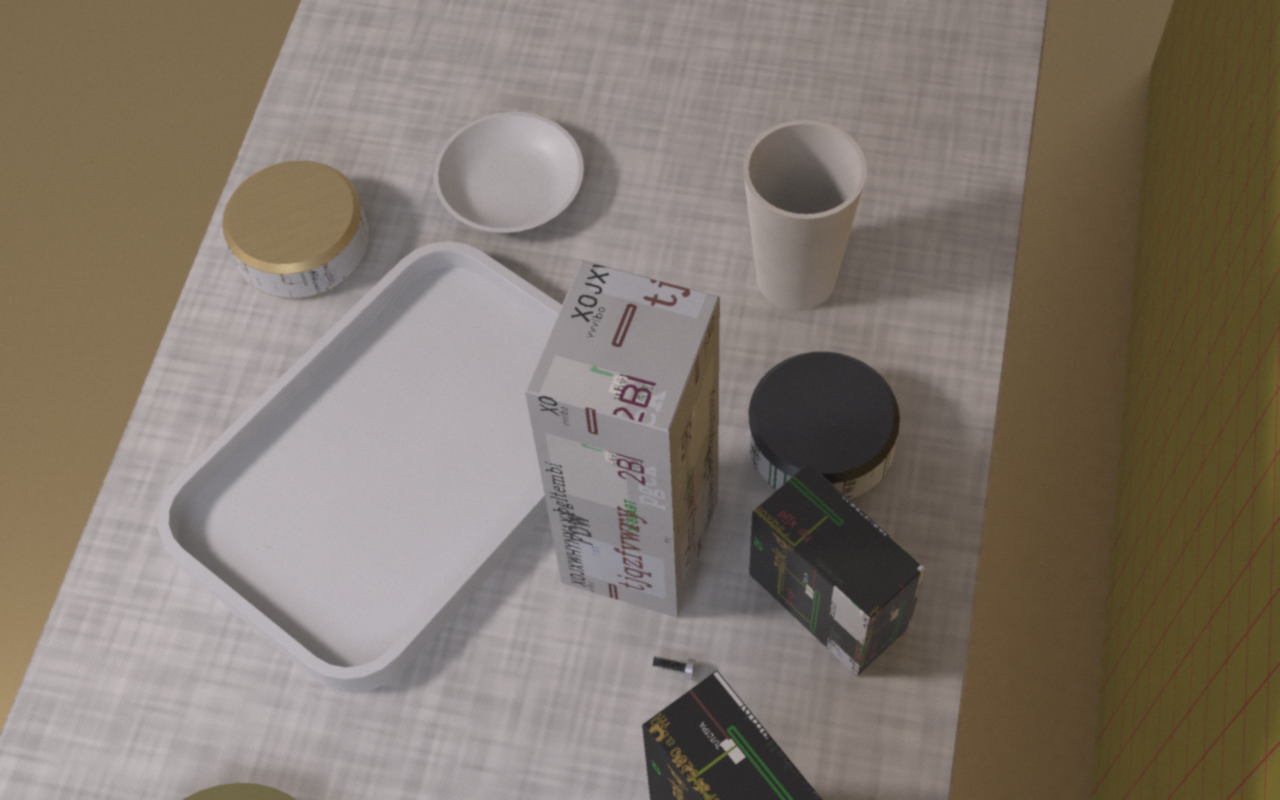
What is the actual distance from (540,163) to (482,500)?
0.787ft

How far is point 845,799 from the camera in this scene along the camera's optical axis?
868mm

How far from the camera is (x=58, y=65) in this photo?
2086 mm

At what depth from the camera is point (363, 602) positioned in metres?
0.93

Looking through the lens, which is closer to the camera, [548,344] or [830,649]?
[548,344]

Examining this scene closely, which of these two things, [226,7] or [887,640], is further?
[226,7]

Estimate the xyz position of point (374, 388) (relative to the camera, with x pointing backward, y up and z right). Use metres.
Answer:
(-0.997, 0.007, -0.157)

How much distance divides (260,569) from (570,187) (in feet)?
1.00

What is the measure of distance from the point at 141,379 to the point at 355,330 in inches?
36.51

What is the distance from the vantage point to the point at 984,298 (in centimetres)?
101.6

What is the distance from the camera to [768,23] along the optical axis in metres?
1.13

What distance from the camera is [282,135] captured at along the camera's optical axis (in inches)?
43.24

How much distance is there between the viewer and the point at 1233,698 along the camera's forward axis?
110.3 centimetres

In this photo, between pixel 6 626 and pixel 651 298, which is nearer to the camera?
pixel 651 298

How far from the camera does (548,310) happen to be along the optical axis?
1002mm

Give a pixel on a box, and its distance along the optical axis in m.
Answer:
(833, 568), 0.845 m

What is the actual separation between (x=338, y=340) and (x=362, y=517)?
11.3cm

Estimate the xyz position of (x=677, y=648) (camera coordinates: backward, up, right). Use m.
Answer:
(-0.912, -0.135, 0.020)
